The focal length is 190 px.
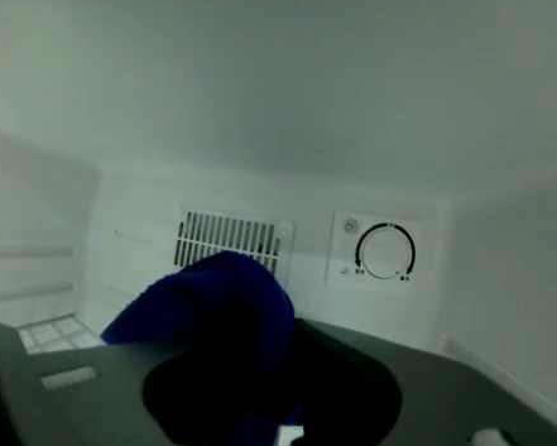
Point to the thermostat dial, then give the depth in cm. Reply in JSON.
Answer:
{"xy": [384, 250], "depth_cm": 12.6}

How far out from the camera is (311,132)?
0.096 m

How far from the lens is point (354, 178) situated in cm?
12.1

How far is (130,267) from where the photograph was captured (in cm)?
15.3

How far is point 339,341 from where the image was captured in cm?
7.1

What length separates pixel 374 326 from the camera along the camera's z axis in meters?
0.122

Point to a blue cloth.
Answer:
(225, 308)

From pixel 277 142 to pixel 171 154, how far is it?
3.52 inches

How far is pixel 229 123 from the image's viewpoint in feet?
0.328

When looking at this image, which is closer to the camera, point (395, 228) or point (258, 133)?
point (258, 133)

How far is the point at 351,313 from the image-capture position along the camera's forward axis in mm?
126

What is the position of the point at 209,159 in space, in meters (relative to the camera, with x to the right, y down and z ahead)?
(-0.052, -0.048, 0.135)

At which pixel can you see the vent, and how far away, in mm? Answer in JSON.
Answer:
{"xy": [227, 239], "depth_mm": 144}

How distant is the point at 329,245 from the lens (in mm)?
133

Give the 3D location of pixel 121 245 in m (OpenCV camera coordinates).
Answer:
(-0.154, 0.022, 0.157)

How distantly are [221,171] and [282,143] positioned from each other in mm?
59

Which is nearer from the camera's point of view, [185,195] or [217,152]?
[217,152]

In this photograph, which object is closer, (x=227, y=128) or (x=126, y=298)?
(x=227, y=128)

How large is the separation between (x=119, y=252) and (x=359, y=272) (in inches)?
8.56

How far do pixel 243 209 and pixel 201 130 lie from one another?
0.063 m
